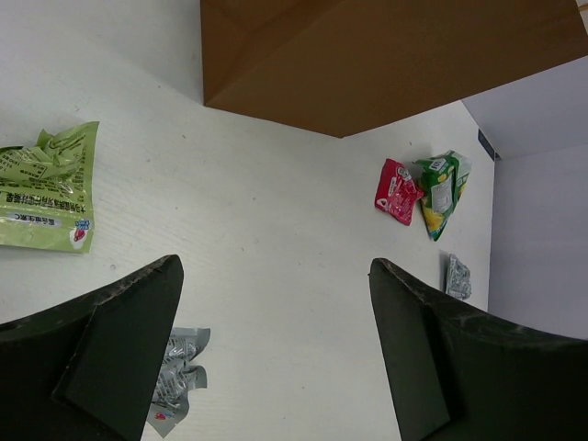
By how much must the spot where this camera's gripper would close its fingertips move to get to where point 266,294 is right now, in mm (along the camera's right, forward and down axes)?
(-16, 233, 58)

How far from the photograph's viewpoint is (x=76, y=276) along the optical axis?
0.26 metres

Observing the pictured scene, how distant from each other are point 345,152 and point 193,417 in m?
0.36

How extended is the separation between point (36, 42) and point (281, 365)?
1.175ft

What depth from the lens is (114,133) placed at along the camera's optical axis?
291mm

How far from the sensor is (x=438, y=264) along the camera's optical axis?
0.65 metres

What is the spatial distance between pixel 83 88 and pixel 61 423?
0.27 m

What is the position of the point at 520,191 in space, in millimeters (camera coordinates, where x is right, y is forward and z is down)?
(579, 886, -80)

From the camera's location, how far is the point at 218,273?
345mm

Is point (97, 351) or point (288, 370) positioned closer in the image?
point (97, 351)

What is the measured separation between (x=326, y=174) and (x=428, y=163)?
0.678 ft

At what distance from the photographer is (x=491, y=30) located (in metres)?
0.26

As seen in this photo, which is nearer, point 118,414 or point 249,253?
point 118,414

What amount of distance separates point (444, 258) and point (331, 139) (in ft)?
1.15

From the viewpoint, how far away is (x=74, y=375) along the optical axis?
3.03 inches

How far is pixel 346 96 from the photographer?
356mm

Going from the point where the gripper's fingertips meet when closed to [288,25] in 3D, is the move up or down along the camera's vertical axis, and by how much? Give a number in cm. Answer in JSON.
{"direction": "up", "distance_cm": 16.3}

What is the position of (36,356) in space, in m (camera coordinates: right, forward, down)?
(-0.046, 0.065, 0.024)

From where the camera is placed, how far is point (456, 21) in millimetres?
249

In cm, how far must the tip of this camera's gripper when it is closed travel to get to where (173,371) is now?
18.3

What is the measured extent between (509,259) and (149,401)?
0.92 meters

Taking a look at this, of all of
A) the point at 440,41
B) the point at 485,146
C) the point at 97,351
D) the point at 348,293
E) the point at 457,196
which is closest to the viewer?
the point at 97,351

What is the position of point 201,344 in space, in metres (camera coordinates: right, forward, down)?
(-0.075, 0.316, 0.106)

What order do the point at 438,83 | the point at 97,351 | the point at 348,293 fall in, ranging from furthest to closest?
the point at 348,293 > the point at 438,83 > the point at 97,351

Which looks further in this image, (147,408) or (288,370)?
(288,370)

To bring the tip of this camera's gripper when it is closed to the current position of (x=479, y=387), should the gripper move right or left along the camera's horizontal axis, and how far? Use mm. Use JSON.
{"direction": "right", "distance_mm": 39}

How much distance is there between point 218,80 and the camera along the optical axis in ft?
1.09
